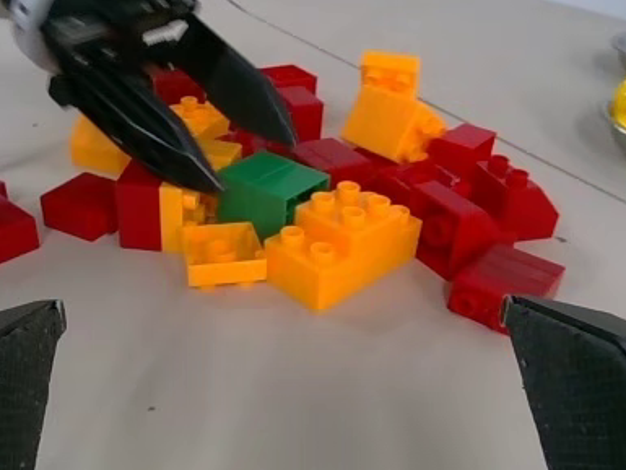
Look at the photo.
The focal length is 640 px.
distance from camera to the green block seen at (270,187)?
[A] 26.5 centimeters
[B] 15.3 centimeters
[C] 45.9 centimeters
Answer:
[A]
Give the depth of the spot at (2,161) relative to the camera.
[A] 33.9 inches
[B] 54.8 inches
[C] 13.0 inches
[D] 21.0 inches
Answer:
[C]
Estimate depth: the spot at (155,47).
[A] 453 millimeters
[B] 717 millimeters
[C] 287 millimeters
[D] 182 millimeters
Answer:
[C]
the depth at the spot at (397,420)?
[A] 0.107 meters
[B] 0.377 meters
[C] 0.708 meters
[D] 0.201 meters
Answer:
[D]
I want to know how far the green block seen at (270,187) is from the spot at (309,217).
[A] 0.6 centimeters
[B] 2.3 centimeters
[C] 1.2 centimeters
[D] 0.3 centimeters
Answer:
[B]
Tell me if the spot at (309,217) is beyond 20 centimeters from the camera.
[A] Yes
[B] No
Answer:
[A]
